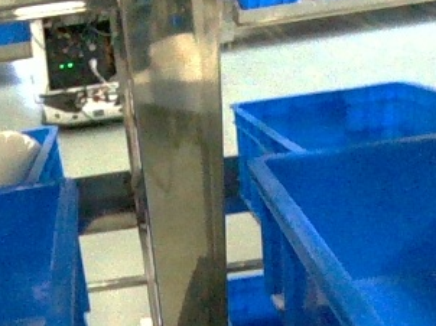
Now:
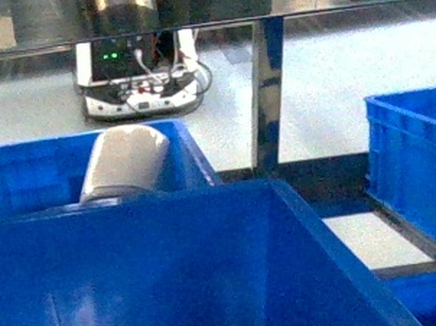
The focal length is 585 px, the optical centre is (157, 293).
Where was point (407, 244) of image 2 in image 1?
hidden
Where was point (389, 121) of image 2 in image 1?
[244, 127]
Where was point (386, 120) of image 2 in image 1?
[243, 126]
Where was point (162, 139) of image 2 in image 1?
[33, 144]
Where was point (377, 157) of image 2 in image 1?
[241, 160]
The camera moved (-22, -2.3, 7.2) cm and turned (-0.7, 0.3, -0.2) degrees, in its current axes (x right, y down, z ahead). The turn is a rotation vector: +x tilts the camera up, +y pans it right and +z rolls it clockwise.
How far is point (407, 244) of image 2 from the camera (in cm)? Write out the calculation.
Same point in image 1: hidden, so can't triangulate
Depth ≈ 96.1 cm
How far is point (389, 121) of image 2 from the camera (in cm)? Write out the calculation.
Same point in image 1: (244, 127)
Lens distortion: small
Corrected for the turn = (244, 127) rotated by (0.7, -0.3, 0.2) degrees = (242, 120)
Shift in x = 242 − 389 = -147 px
Pixels from centre = 242 − 157 = 85 px
Depth = (focal length × move right − pixels from centre × move ahead) / shift = (585 × (-22) − 85 × 7.2) / (-147) = (-12870 − 612) / (-147) = -13482 / (-147) = 91.7 cm
